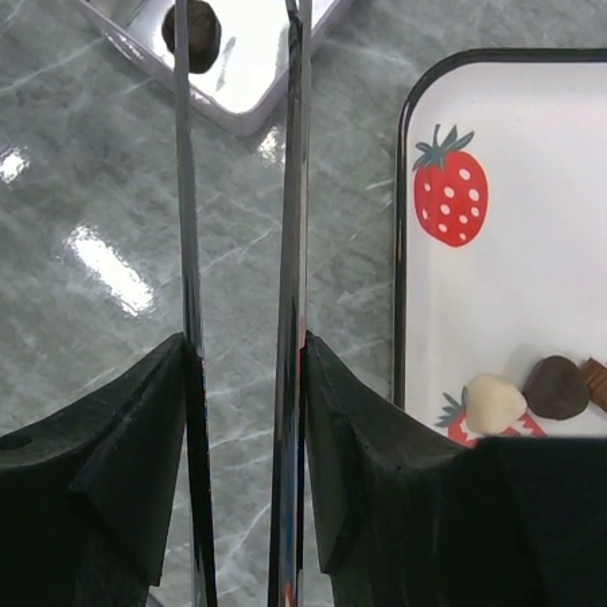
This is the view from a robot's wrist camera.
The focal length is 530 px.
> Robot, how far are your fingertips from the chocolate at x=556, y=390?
~0.202 meters
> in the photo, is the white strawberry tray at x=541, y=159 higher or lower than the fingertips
higher
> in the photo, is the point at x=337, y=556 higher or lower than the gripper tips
lower
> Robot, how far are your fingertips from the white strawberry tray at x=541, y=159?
~0.224 meters
